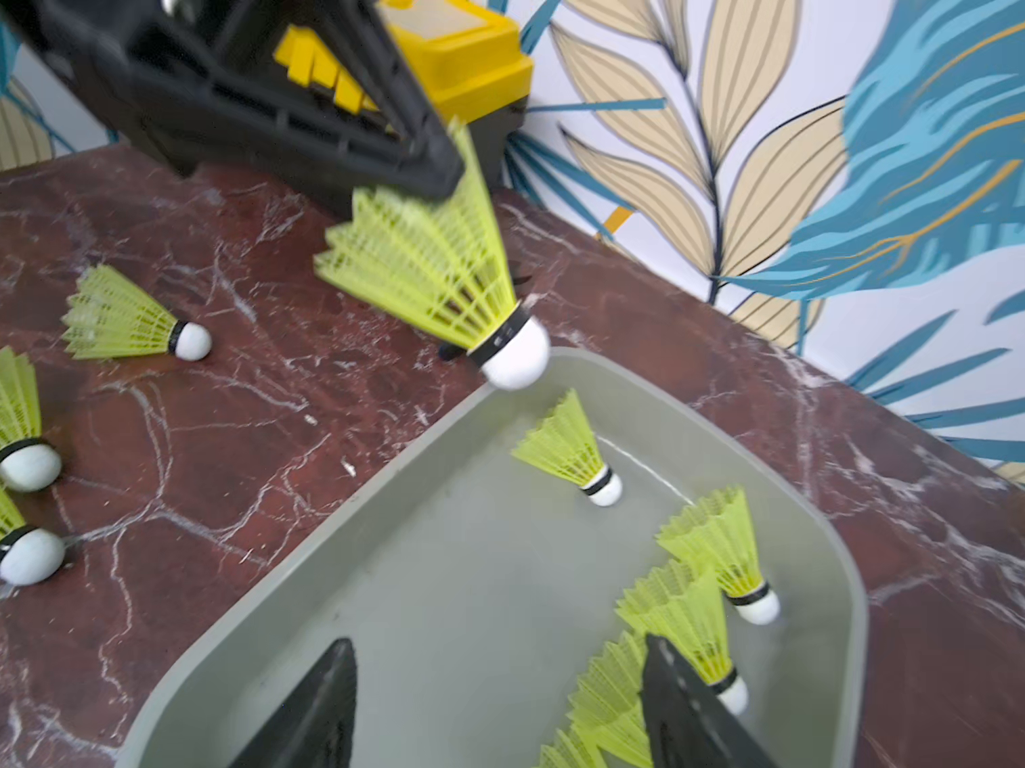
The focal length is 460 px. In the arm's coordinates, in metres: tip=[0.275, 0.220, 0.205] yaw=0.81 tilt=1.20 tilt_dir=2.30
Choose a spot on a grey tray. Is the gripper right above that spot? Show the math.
Grey tray: at (466, 568)
Where the gripper would land: (427, 766)
Offset right in the picture ≈ 0.014 m
Offset up in the picture ≈ 0.097 m
Picture right, in the arm's axes = (cos(yaw), sin(yaw)) = (cos(0.81), sin(0.81)) = (0.689, 0.724)
Picture up, in the arm's axes = (-sin(yaw), cos(yaw)) = (-0.724, 0.689)
Move = offset right × picture right + offset up × picture up = 0.014 × (0.689, 0.724) + 0.097 × (-0.724, 0.689) = (-0.061, 0.077) m
Target = tip + move = (0.275, 0.220) + (-0.061, 0.077) = (0.214, 0.297) m
Distance to move = √((-0.061)² + 0.077²) = 0.098 m
Lined up (within 0.02 m)? 0.098 ≥ 0.02, so no
